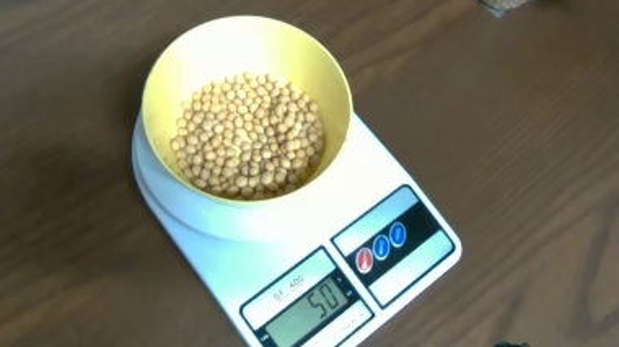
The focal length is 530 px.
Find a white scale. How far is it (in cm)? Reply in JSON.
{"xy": [316, 261], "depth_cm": 33.7}
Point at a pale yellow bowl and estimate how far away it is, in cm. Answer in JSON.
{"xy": [232, 44], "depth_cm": 33.5}
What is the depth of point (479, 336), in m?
0.35
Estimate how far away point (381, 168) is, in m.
0.36
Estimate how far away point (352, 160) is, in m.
0.36
